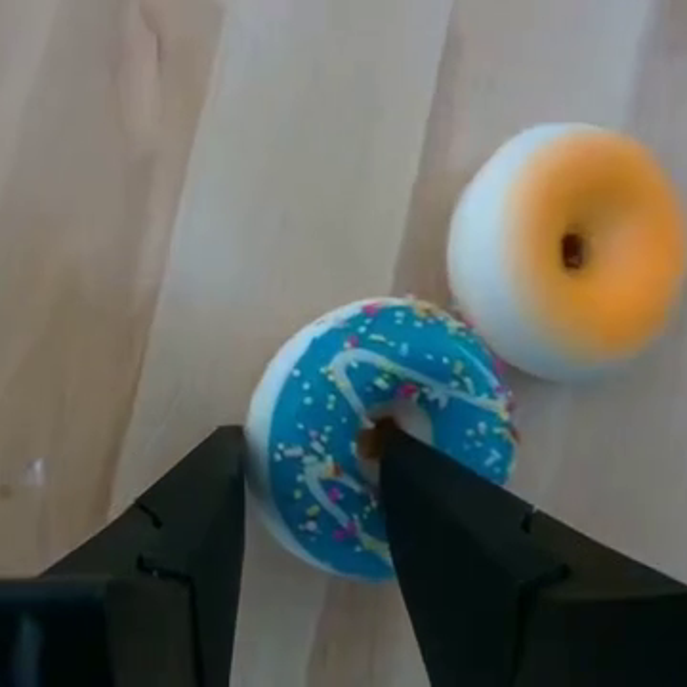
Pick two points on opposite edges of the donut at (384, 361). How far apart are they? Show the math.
Real size ≈ 5.0 cm
Opposite edges: (265, 522), (479, 341)
Size in pixels = √((479 - 265)² + (522 - 341)²) = 280 px
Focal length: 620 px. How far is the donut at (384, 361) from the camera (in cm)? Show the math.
Distance from the camera = focal length · real size / size in pixels = 620 · 5.0 / 280 = 11.1 cm
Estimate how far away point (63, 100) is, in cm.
10.4
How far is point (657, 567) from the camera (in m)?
0.141
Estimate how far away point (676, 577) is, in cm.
14.2
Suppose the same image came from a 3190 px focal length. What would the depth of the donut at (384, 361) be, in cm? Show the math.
Distance from the camera = focal length · real size / size in pixels = 3190 · 5.0 / 280 = 57.0 cm
